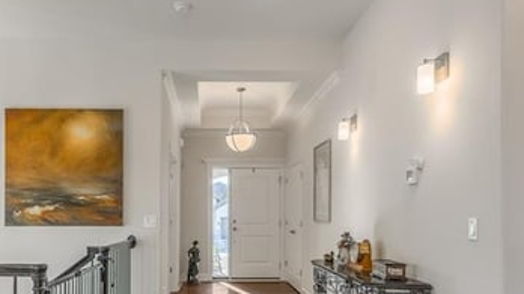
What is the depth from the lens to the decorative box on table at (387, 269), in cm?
300.1
